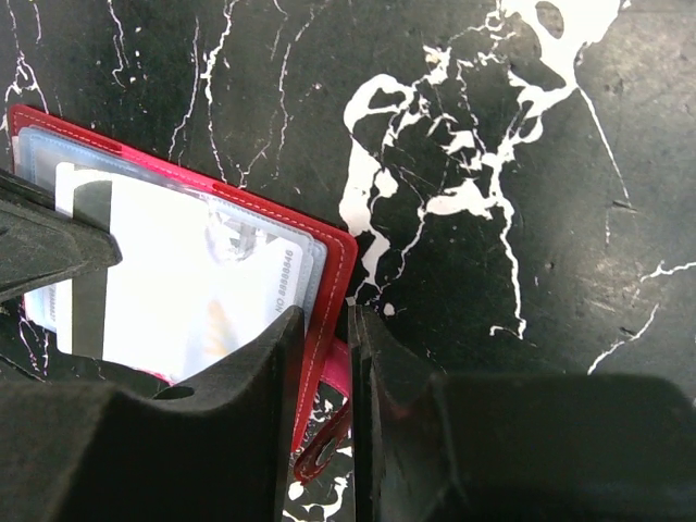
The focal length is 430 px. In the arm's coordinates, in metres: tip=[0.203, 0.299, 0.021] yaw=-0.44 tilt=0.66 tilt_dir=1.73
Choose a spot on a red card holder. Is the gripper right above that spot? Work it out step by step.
Red card holder: at (324, 352)
Spot straight below the gripper: (327, 311)
Error right in the image: about -0.001 m
Error up in the image: about -0.018 m
Image right, in the arm's axes = (cos(yaw), sin(yaw)) = (cos(-0.44), sin(-0.44)) = (0.905, -0.426)
Image up, in the arm's axes = (-sin(yaw), cos(yaw)) = (0.426, 0.905)
Move = error right * image right + error up * image up = -0.001 * (0.905, -0.426) + (-0.018) * (0.426, 0.905) = (-0.009, -0.016) m
New position = tip + move = (0.203, 0.299) + (-0.009, -0.016) = (0.194, 0.283) m
Distance to move = sqrt((-0.009)^2 + (-0.016)^2) = 0.018 m
Lined up (within 0.02 m)? 0.018 < 0.02, so yes
